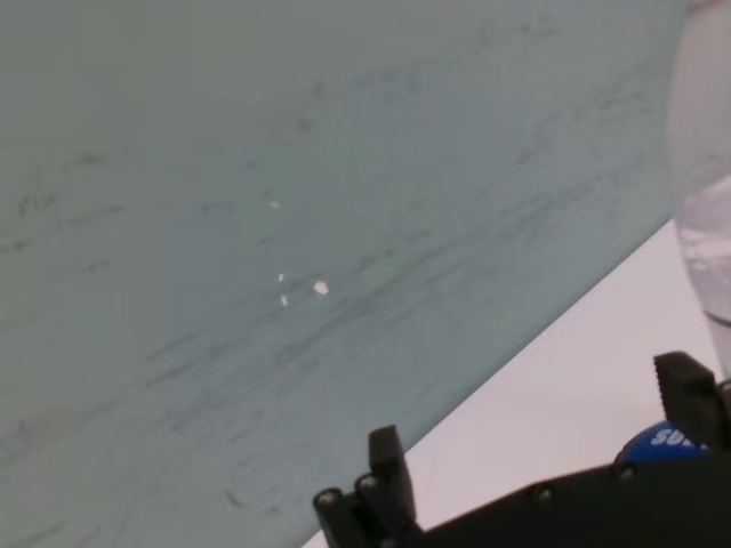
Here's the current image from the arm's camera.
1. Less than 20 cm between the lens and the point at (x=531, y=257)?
no
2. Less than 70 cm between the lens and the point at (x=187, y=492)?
yes
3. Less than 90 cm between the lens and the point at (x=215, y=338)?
yes
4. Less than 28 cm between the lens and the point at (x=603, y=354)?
no
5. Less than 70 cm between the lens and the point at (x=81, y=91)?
yes
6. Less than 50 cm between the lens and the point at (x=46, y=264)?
yes
